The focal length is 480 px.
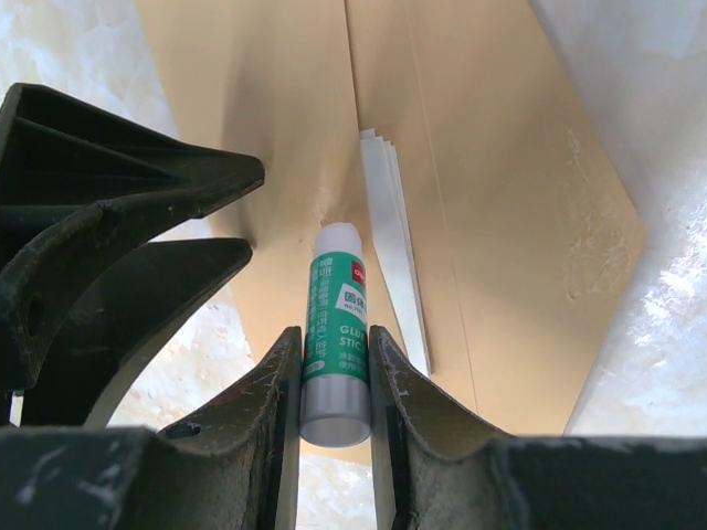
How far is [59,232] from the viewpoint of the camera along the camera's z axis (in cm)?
9.8

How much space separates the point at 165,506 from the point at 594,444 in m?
0.029

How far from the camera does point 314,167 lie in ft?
0.589

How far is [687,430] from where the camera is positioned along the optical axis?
0.151 m

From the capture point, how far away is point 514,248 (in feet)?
0.510

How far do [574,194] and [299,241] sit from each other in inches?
4.10

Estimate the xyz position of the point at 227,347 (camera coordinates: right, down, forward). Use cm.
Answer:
(-6.5, 4.2, 24.6)

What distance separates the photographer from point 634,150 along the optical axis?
0.129 metres

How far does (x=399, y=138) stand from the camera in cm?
15.9

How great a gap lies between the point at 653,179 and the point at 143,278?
16.8 centimetres

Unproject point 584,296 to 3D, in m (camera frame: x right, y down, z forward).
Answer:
(0.073, 0.010, 0.151)

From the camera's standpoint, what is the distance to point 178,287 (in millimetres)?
176

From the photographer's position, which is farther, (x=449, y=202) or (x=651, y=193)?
(x=449, y=202)

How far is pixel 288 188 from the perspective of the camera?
189mm

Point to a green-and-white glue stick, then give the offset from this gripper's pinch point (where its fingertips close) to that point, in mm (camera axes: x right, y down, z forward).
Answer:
[336, 319], offset (0, -6, -9)

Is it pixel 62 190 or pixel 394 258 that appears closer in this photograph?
pixel 62 190

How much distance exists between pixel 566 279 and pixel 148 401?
0.266 m
